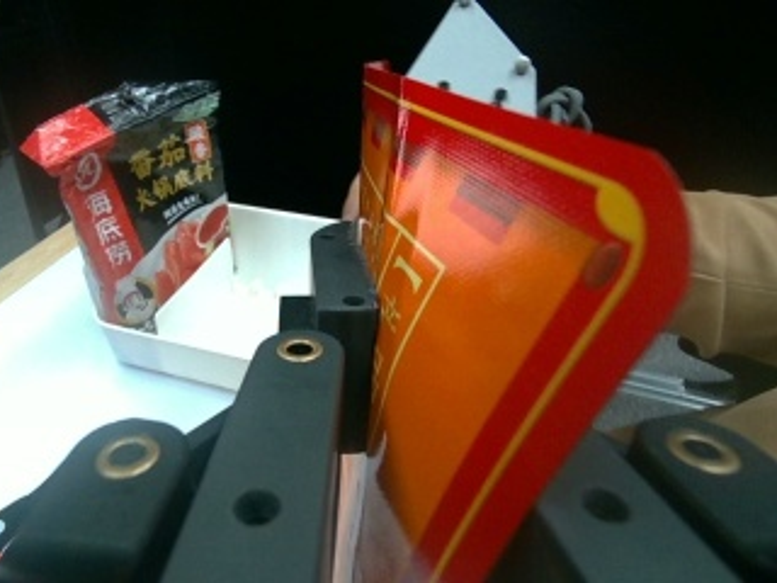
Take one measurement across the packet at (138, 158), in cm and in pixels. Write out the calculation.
Real size ≈ 15.2 cm
Edge pixels: (108, 93), (193, 274)
Apparent size = √((193 − 108)² + (274 − 93)²) = 200 px
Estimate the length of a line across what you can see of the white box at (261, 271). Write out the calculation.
Real size ≈ 19.1 cm
Edge pixels: (146, 368), (325, 218)
Apparent size = √((325 − 146)² + (368 − 218)²) = 234 px
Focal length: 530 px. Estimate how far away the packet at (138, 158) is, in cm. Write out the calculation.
Depth = focal length × real size / apparent size = 530 × 15.2 / 200 = 40.3 cm
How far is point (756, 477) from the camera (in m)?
0.054
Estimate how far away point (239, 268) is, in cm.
50.5
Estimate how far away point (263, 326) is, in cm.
47.7
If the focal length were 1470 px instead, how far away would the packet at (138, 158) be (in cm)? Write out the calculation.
Depth = focal length × real size / apparent size = 1470 × 15.2 / 200 = 111.7 cm
